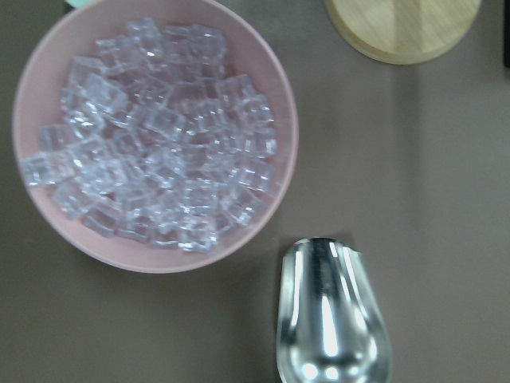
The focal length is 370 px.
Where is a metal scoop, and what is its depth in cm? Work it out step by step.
Pixel: (331, 337)
Opposite edges: (279, 310), (378, 310)
Span in pixels = 378 - 279 = 99 px
Physical span ≈ 9.4 cm
Depth = focal length * physical span / span in pixels = 370 * 9.4 / 99 = 35.1 cm
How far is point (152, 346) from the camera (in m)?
0.357
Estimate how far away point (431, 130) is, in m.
0.363
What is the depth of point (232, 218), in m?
0.300
